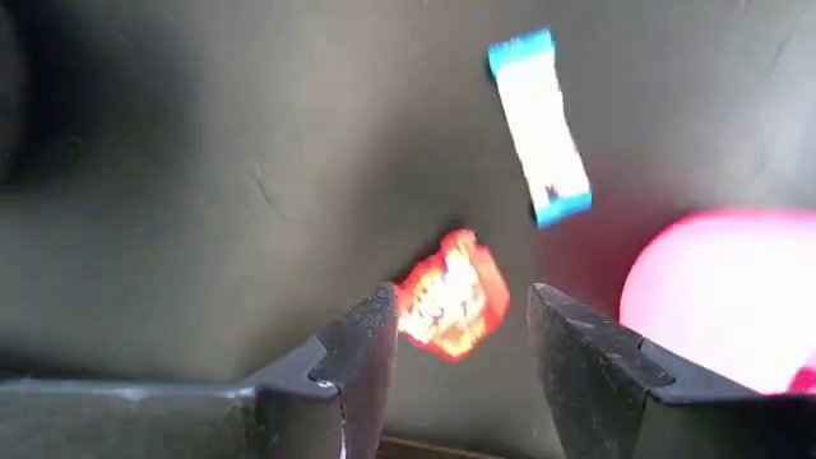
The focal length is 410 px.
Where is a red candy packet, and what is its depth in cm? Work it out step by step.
Pixel: (451, 293)
Edges: (411, 340), (494, 260)
Span in the image = √((494 - 411)² + (340 - 260)²) = 115 px
Physical span ≈ 6.5 cm
Distance = focal length · physical span / span in the image = 410 · 6.5 / 115 = 23.2 cm
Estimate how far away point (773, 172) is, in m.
0.239
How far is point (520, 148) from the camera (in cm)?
22.5
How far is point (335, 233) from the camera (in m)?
0.230
